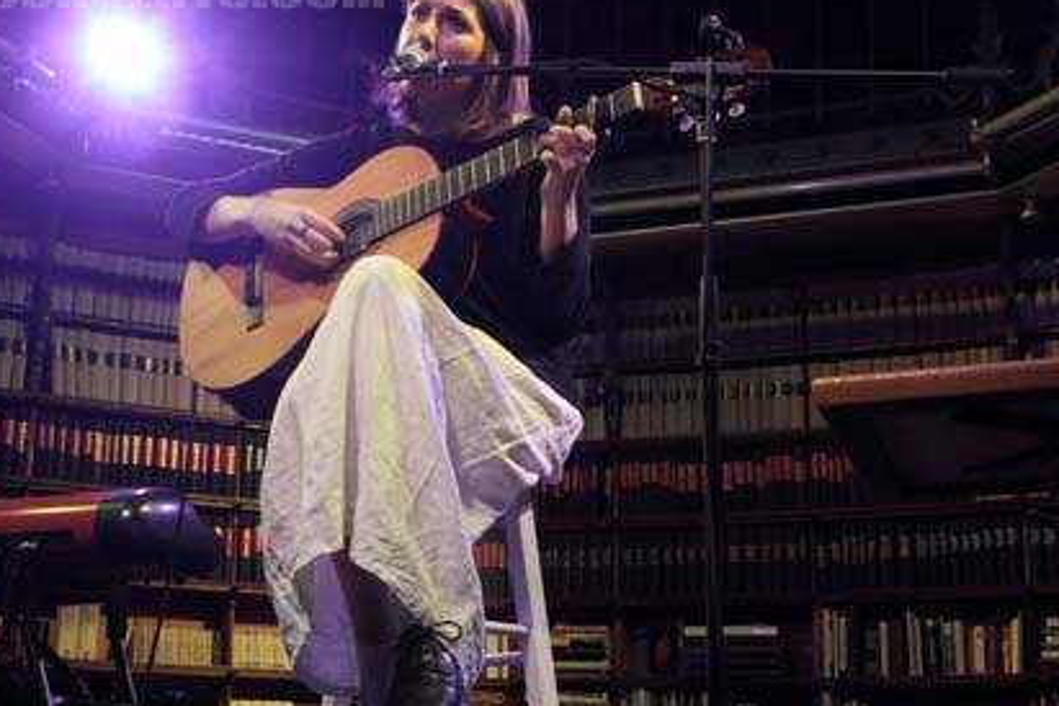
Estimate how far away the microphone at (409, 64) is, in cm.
185.5
